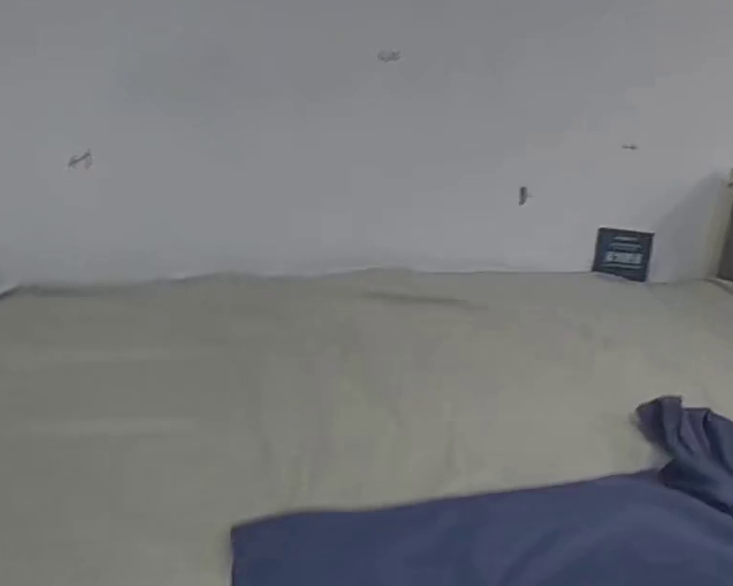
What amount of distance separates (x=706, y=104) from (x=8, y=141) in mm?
1659

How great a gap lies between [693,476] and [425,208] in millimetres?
861

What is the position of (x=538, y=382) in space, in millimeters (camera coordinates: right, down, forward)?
(220, 112, 663)

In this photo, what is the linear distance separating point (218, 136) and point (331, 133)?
9.15 inches

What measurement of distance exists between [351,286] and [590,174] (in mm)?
672

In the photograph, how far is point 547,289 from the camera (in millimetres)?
1075

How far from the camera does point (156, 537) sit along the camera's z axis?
0.390 meters

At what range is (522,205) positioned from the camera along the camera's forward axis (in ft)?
4.057

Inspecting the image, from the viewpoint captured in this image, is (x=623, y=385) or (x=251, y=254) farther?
(x=251, y=254)

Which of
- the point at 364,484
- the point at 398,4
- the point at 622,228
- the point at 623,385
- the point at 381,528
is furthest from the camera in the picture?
the point at 622,228

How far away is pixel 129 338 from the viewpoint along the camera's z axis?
2.488 ft

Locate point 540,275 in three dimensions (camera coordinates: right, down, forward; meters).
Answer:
(0.400, -0.050, 1.214)

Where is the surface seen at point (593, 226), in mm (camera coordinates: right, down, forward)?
(556, -186, 1278)

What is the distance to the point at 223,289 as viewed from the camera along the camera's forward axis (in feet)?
3.160

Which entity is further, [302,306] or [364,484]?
[302,306]

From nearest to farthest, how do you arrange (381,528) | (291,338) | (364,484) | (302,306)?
(381,528) < (364,484) < (291,338) < (302,306)

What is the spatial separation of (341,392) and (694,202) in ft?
3.893

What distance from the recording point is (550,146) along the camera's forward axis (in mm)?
1205

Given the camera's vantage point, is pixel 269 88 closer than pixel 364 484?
No

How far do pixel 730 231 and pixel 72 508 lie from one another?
1.497m

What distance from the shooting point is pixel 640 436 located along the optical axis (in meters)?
0.548

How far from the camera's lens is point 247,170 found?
3.689 ft

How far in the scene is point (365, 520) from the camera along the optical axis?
415mm
